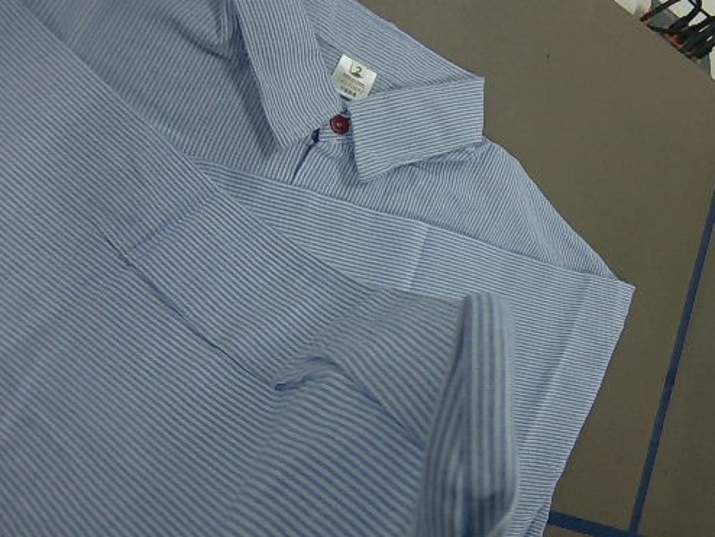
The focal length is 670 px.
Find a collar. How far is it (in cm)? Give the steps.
Position in the image: (350, 109)
Opposite edges: (236, 15), (442, 152)
Apparent span = √((442 − 236)² + (152 − 15)²) = 247 px
Real span ≈ 15.2 cm
Depth = focal length × real span / apparent span = 670 × 15.2 / 247 = 41.2 cm
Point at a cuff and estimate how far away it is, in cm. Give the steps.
Position in the image: (475, 433)
Opposite edges: (432, 426), (515, 445)
Apparent span = √((515 − 432)² + (445 − 426)²) = 85 px
Real span ≈ 2.2 cm
Depth = focal length × real span / apparent span = 670 × 2.2 / 85 = 17.3 cm
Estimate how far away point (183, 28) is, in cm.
37.8
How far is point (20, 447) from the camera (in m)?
0.326
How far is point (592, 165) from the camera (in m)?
0.532
